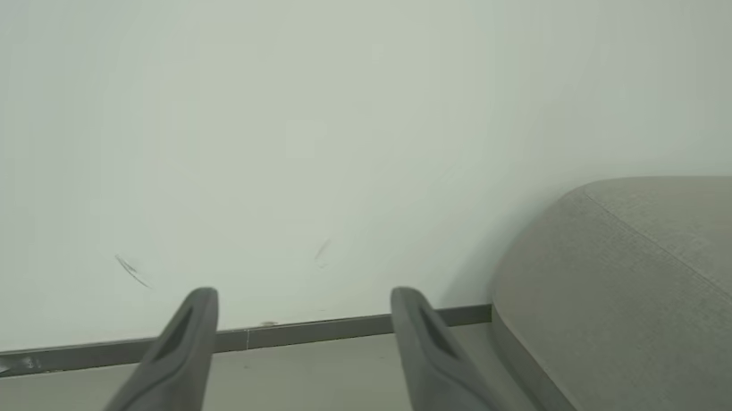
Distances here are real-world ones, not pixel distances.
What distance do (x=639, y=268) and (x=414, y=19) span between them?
37.2 cm

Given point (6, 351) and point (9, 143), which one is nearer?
point (9, 143)

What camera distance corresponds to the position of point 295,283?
0.65 meters

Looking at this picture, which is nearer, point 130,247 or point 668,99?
point 130,247

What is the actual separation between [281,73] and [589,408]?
547 mm

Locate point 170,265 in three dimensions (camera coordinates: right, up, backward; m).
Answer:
(-0.261, -0.080, -0.555)

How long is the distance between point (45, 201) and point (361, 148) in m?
0.38

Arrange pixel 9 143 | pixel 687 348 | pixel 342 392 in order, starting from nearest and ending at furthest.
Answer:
pixel 9 143
pixel 687 348
pixel 342 392

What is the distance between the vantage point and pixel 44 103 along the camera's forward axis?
0.41 meters

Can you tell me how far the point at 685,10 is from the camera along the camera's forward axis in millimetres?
608

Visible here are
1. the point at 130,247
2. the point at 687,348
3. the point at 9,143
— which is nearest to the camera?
the point at 9,143

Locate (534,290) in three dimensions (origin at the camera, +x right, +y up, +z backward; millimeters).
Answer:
(235, -122, -639)

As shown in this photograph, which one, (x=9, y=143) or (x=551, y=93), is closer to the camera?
(x=9, y=143)

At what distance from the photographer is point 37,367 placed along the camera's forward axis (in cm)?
55.6

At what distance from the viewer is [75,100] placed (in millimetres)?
416

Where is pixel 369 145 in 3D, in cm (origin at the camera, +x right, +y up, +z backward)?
(0.3, 7.5, -56.4)

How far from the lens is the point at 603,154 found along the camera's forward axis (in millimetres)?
702

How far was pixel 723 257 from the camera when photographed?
479 mm

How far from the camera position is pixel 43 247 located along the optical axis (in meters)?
0.48

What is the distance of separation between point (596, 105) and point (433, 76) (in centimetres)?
25.8

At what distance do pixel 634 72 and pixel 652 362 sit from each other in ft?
1.25

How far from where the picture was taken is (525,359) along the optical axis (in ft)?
2.21

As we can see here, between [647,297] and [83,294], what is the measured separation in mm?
679
